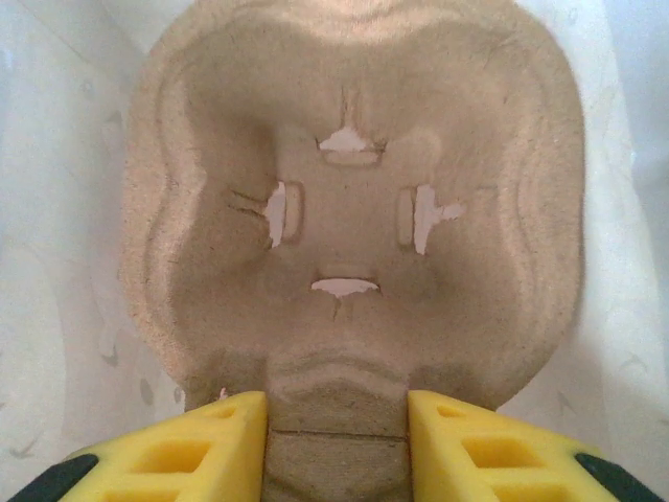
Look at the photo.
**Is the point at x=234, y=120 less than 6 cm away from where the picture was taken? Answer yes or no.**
no

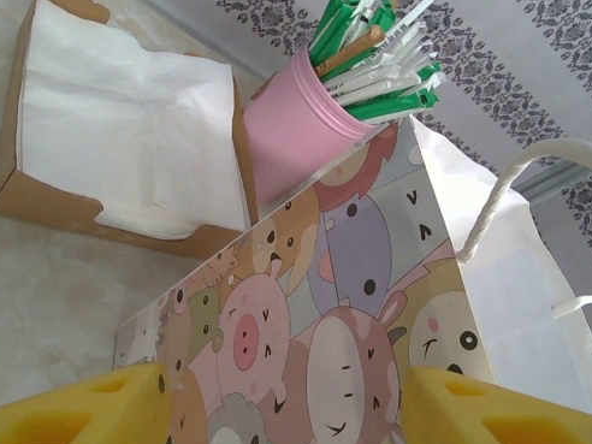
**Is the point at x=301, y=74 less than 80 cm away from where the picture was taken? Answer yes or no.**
yes

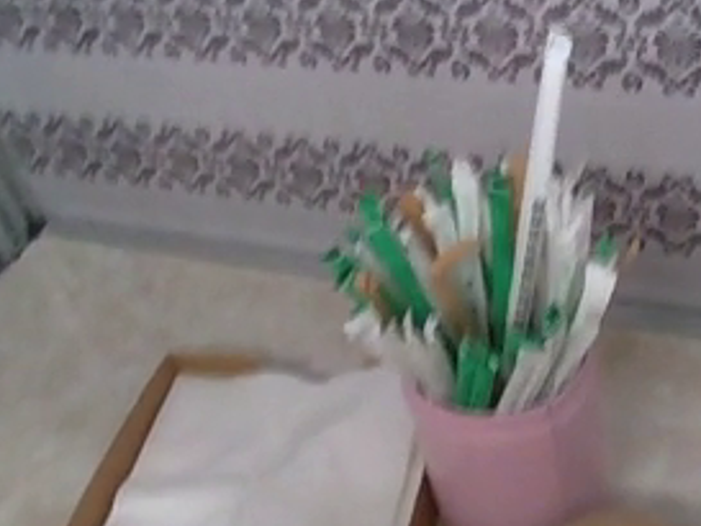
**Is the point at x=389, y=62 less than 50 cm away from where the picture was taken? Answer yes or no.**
no

